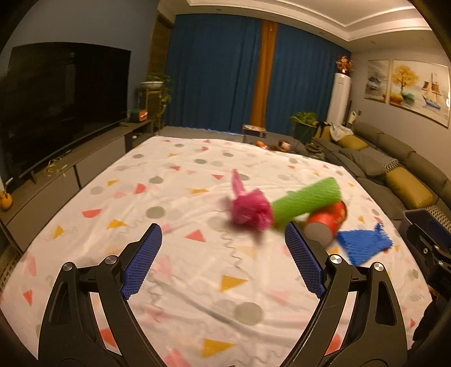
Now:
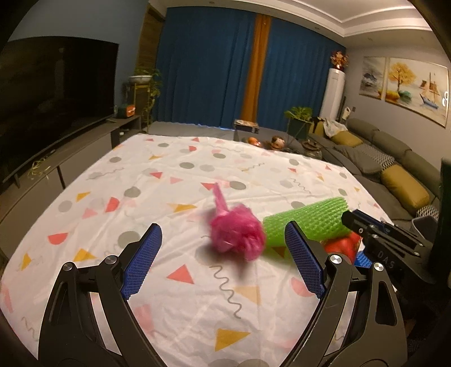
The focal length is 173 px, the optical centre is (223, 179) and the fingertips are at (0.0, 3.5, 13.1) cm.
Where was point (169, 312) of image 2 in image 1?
[185, 261]
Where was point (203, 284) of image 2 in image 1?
[213, 243]
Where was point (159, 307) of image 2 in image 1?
[177, 257]
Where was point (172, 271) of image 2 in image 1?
[189, 233]
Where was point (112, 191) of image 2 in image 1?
[138, 179]
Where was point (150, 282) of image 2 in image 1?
[171, 240]
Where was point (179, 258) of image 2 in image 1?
[194, 224]
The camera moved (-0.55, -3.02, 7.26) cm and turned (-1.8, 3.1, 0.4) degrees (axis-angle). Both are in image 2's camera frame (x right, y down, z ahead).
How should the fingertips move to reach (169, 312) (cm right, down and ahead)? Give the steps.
In image 1: (185, 261)
Lens distortion: too large to triangulate
Estimated depth ≈ 12.3 cm
Right of the camera ≈ -5.2 cm
Down from the camera ≈ 12.7 cm
Offset = (right, down, depth) − fingertips = (-5.2, 12.7, 12.3) − (0.0, 3.5, 13.1) = (-5.2, 9.2, -0.8) cm
Would closing now pinch that exact spot? no
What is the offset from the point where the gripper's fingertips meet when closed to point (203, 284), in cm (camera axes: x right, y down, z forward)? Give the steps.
In image 1: (213, 243)
Lens distortion: too large to triangulate
Estimated depth ≈ 15.8 cm
Right of the camera ≈ -2.1 cm
Down from the camera ≈ 11.1 cm
Offset = (right, down, depth) − fingertips = (-2.1, 11.1, 15.8) − (0.0, 3.5, 13.1) = (-2.1, 7.6, 2.7) cm
Would closing now pinch that exact spot? no
